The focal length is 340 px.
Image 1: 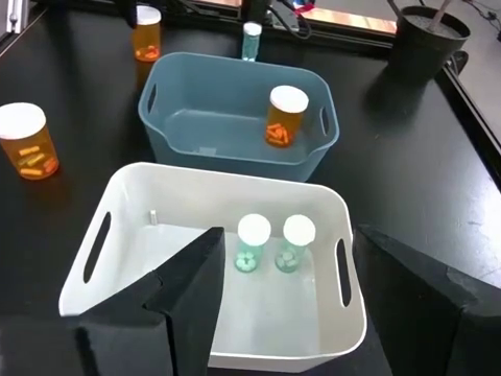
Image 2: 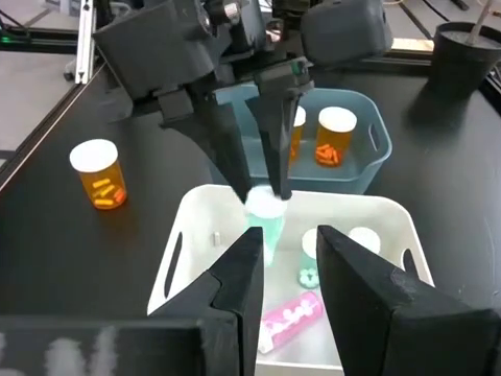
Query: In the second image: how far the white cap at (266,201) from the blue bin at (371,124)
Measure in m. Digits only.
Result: 0.235
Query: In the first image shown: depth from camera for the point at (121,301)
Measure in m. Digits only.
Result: 0.063
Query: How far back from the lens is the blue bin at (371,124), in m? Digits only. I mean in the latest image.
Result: 0.399
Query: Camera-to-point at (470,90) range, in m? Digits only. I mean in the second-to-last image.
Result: 2.290
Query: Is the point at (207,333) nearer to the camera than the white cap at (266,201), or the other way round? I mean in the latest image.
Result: point at (207,333)
